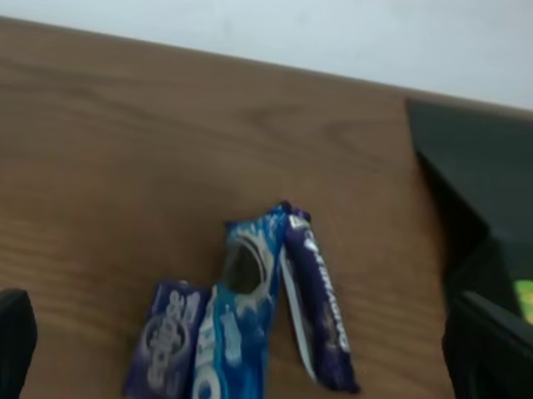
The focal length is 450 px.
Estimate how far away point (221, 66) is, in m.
0.531
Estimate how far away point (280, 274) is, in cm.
36.0
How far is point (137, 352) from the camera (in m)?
0.290
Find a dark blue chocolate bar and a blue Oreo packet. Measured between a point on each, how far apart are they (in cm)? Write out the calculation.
Dark blue chocolate bar: at (158, 378), depth ≈ 27.8 cm
Blue Oreo packet: at (235, 327), depth ≈ 29.0 cm
Offset in the image plane ≈ 5.5 cm
Depth offset = 29.0 - 27.8 = 1.2 cm
Straight-line distance = √(offset in the image plane² + depth offset²) = √(5.5² + 1.2²) = 5.6 cm
